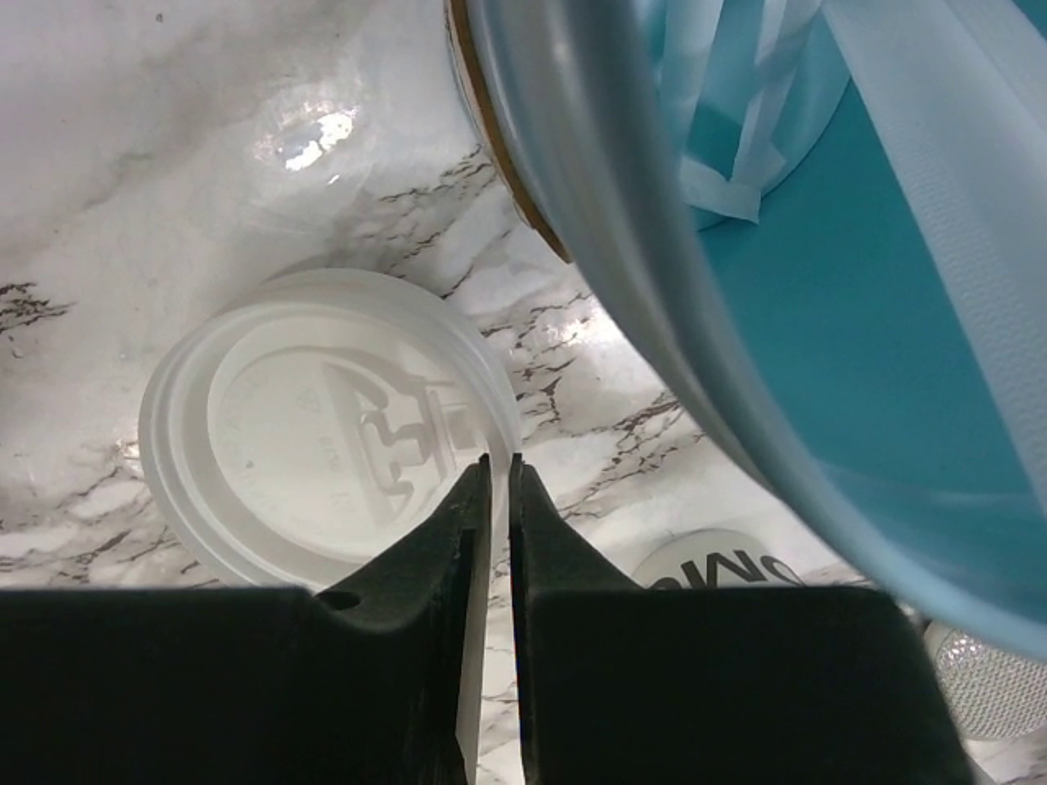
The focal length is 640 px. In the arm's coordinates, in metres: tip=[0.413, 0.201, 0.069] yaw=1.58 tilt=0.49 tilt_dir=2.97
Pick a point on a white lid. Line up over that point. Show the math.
White lid: at (314, 421)
Where the gripper would land: (497, 448)
Offset right in the image ≈ -0.049 m
Offset up in the image ≈ 0.002 m
Image right, in the arm's axes = (cos(yaw), sin(yaw)) = (cos(1.58), sin(1.58)) = (-0.009, 1.000)
Image up, in the arm's axes = (-sin(yaw), cos(yaw)) = (-1.000, -0.009)
Move = offset right × image right + offset up × image up = -0.049 × (-0.009, 1.000) + 0.002 × (-1.000, -0.009) = (-0.002, -0.049) m
New position = tip + move = (0.413, 0.201) + (-0.002, -0.049) = (0.411, 0.152) m
Distance to move = √((-0.002)² + (-0.049)²) = 0.049 m
Lined up before the move (within 0.02 m)? 0.049 ≥ 0.02, so no
